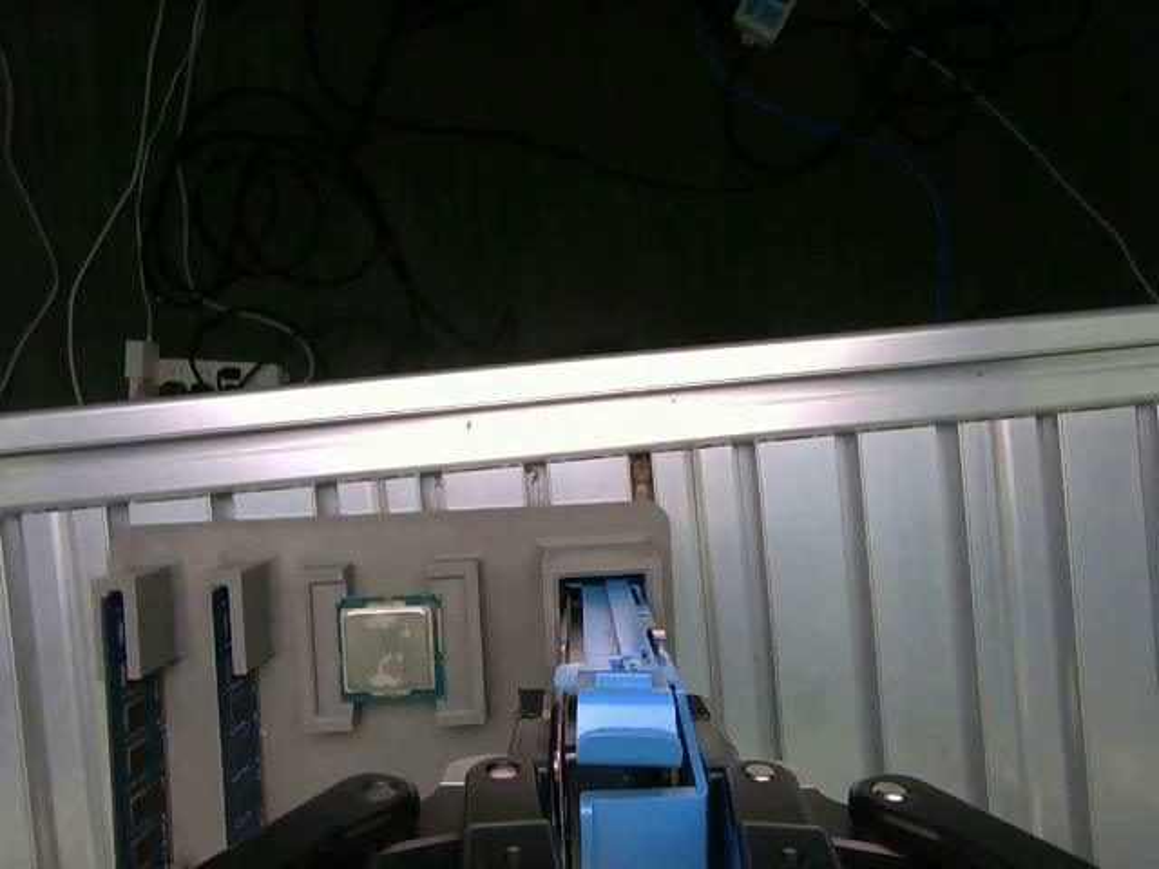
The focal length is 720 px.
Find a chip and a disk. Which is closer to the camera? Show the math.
Chip: pixel (390, 649), depth ≈ 25.3 cm
Disk: pixel (623, 726), depth ≈ 11.8 cm
Depths: 11.8 < 25.3
Answer: disk
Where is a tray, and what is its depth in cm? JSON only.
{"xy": [489, 545], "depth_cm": 26.6}
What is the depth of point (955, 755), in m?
0.278
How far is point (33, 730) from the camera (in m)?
0.268
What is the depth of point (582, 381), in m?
0.272
